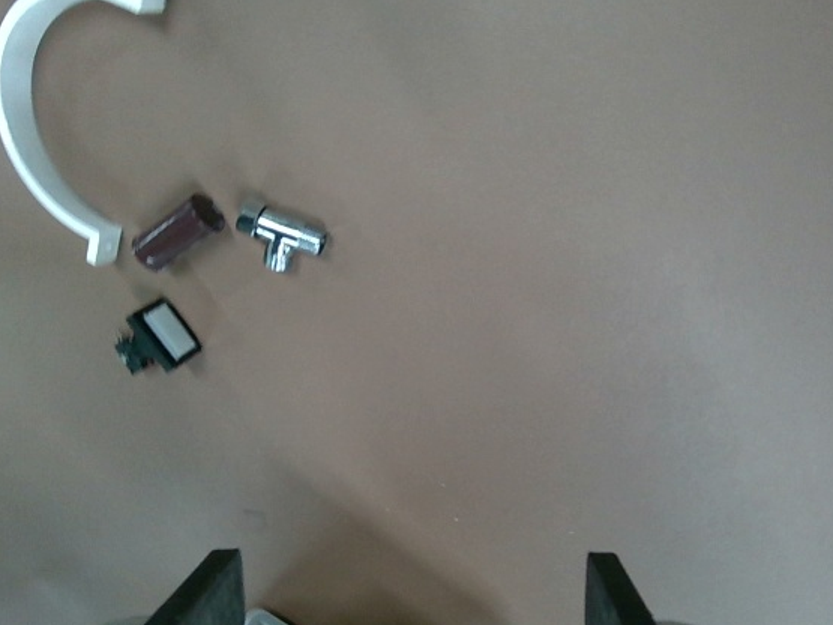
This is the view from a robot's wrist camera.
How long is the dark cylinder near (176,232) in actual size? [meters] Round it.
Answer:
It's 0.07 m long.
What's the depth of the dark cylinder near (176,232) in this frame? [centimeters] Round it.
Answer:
About 40 cm from the camera.
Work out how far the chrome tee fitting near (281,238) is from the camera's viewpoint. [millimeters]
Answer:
Estimated at 392 mm.
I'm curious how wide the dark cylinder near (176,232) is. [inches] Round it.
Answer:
The dark cylinder near (176,232): about 1 in.
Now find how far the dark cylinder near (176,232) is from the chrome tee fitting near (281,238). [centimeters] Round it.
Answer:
Best guess: 7 cm.
